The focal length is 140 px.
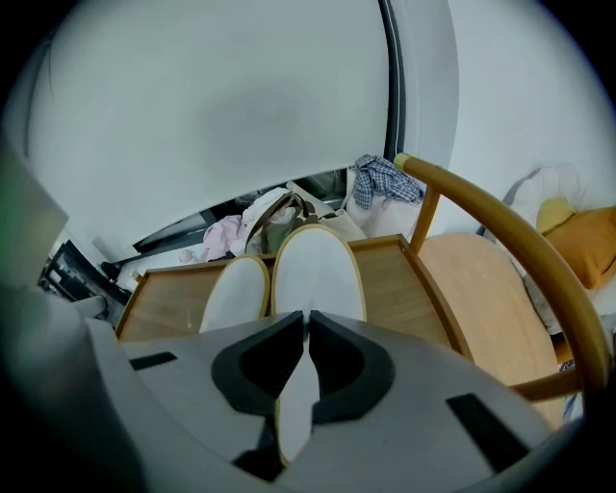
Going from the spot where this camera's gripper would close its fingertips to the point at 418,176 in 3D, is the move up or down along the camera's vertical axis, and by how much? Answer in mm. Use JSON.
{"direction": "up", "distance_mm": 140}

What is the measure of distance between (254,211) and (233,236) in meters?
0.176

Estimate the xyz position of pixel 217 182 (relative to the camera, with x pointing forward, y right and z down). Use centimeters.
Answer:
(52.0, -37.7, -25.6)

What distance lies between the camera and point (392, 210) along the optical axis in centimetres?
39.6

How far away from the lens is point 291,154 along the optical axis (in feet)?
1.632

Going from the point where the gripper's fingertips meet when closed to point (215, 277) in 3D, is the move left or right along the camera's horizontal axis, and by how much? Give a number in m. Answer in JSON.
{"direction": "left", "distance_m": 0.169}

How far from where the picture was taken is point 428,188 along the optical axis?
14.0 centimetres

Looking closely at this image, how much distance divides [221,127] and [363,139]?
1.723 feet

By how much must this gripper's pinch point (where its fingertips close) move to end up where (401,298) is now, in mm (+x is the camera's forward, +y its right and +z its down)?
(55, 127, 16)

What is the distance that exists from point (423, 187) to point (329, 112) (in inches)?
16.11

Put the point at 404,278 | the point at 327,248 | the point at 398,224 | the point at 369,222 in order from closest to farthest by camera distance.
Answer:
the point at 327,248, the point at 404,278, the point at 398,224, the point at 369,222

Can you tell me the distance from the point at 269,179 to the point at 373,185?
1.320ft

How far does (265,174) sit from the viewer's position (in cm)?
54.0

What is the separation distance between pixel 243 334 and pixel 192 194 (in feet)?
2.338

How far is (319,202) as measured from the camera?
1.871ft

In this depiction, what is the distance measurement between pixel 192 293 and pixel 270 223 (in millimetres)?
314

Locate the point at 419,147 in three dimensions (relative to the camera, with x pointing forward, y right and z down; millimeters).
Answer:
(358, 367, -318)

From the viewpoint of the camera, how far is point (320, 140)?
0.470m

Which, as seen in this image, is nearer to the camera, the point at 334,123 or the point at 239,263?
the point at 239,263

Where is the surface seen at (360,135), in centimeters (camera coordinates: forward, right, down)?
(46.7, 20.3, -42.1)

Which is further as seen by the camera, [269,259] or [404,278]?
[269,259]

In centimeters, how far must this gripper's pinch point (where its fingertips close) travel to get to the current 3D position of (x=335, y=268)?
5.9

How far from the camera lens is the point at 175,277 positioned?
0.263m

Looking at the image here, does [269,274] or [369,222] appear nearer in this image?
[269,274]

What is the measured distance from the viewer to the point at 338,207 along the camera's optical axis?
73.2 centimetres

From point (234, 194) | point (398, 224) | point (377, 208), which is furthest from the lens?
point (234, 194)

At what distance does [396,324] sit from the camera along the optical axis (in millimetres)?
142
